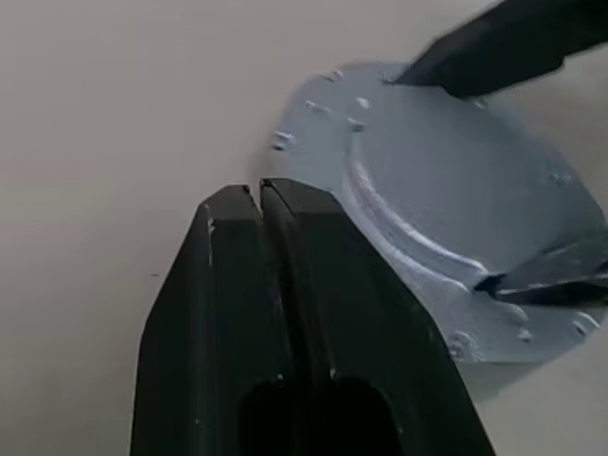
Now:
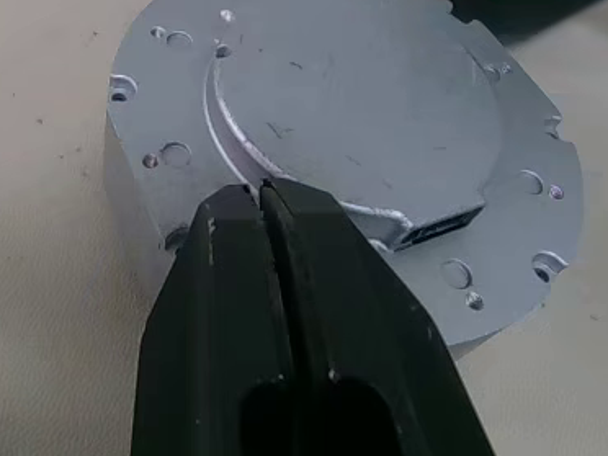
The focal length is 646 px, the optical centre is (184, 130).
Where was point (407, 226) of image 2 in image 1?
[484, 273]
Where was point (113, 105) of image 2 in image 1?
[273, 153]
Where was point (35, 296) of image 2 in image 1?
hidden
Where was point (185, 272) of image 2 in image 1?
on the gripper
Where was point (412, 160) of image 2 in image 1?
[487, 229]
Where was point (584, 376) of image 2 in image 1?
out of view
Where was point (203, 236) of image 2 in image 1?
on the gripper
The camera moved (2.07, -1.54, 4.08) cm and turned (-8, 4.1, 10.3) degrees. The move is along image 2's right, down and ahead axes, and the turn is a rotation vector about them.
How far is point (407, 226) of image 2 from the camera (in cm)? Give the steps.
In image 1: (484, 273)
Lens distortion: small
With the camera's turn undone = (484, 273) rotated by (8, -4.1, -10.3) degrees = (437, 129)
Shift in y = 129 - 226 = -97 px
Pixels from centre = 129 - 130 = -1 px
Depth = (focal length × move down - pixels from centre × move ahead) / shift = (646 × (-1.54) - (-1) × 4.08) / (-97) = (-994.84 - (-4.08)) / (-97) = -990.76 / (-97) = 10.2 cm
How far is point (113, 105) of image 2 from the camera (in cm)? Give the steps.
In image 1: (273, 153)
Lens distortion: small
With the camera's turn undone = (273, 153) rotated by (8, -4.1, -10.3) degrees = (221, 51)
Shift in x = 221 - 113 = 108 px
Pixels from centre = 221 - 184 = 37 px
Depth = (focal length × move right - pixels from centre × move ahead) / shift = (646 × 2.07 - 37 × 4.08) / 108 = (1337.22 - 150.96) / 108 = 1186.26 / 108 = 11.0 cm
